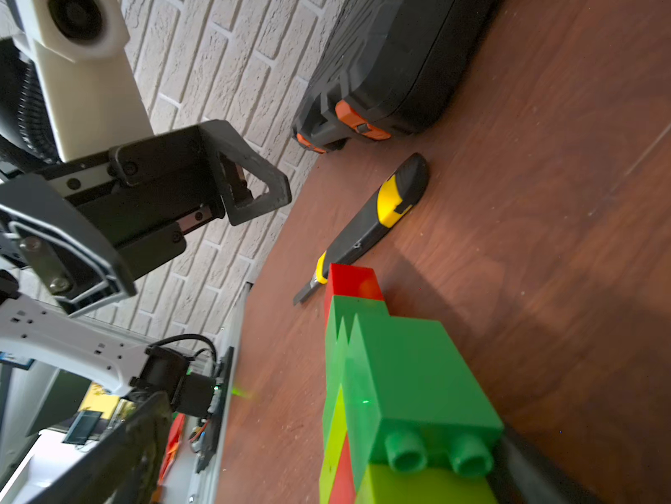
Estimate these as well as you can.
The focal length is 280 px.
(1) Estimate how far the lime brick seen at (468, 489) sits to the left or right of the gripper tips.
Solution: Right 0.037m
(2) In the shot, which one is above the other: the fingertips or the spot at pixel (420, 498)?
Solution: The fingertips
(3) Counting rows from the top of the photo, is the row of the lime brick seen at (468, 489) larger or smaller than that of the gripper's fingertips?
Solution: Larger
